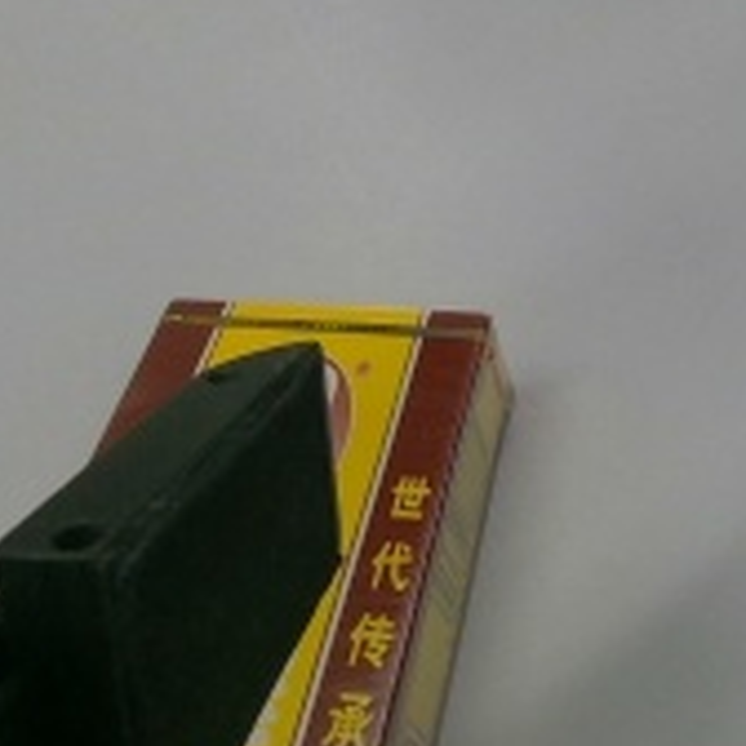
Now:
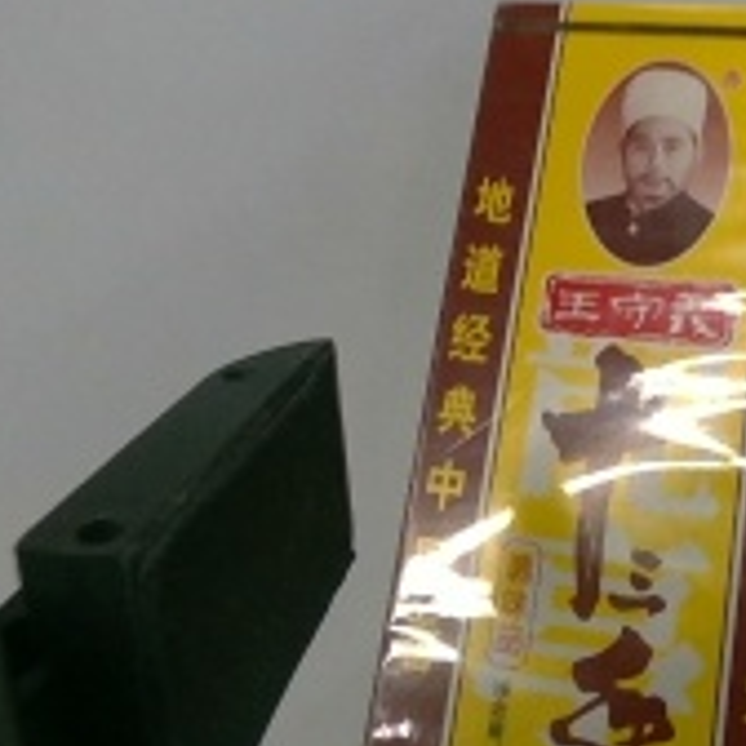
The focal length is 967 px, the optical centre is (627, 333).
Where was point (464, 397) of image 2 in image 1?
hidden
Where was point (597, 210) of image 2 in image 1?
hidden
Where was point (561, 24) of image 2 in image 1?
[222, 319]
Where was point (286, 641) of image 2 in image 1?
on the gripper
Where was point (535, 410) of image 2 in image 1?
hidden
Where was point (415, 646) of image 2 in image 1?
out of view
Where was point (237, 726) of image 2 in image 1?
on the gripper
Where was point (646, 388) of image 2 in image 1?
hidden
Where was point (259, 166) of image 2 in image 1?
out of view
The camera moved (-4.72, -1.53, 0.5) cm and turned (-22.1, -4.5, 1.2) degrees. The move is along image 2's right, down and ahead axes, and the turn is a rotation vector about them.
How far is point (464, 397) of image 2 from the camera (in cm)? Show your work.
Match in image 1: hidden, so can't triangulate
Depth by eye ≈ 13.9 cm
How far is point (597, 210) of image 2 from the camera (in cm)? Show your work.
Match in image 1: hidden, so can't triangulate
Depth by eye ≈ 14.4 cm
